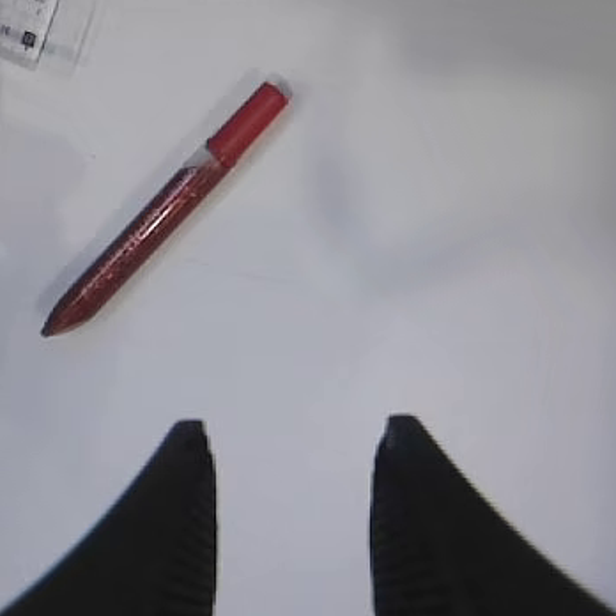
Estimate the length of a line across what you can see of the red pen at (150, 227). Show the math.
Actual span ≈ 13.0 cm
Opposite edges: (50, 335), (280, 89)
Span in the image = √((280 - 50)² + (335 - 89)²) = 337 px
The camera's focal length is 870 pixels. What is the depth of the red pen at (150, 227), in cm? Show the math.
Distance from the camera = focal length · actual span / span in the image = 870 · 13.0 / 337 = 33.6 cm
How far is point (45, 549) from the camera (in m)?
0.360
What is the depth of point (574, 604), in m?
0.075
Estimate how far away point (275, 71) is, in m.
0.321
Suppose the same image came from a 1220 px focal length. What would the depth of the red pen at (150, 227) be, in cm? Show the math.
Distance from the camera = focal length · actual span / span in the image = 1220 · 13.0 / 337 = 47.1 cm
